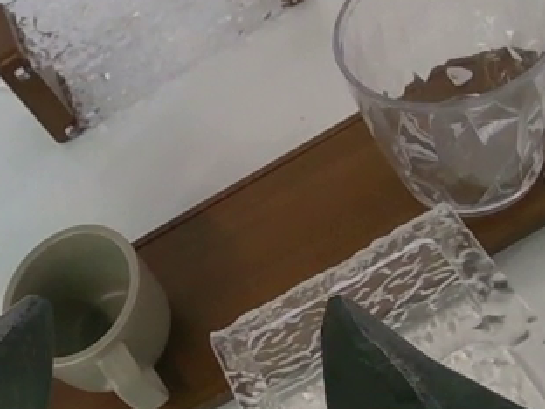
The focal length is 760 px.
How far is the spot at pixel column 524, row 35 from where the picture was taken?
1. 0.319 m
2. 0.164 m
1
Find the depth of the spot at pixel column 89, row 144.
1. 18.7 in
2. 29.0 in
1
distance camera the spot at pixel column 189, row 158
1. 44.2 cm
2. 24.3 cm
1
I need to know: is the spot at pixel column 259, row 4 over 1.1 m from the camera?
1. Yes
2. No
2
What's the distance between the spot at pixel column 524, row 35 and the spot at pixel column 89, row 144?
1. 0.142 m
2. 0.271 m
2
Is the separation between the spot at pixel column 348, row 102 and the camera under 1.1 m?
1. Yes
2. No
1
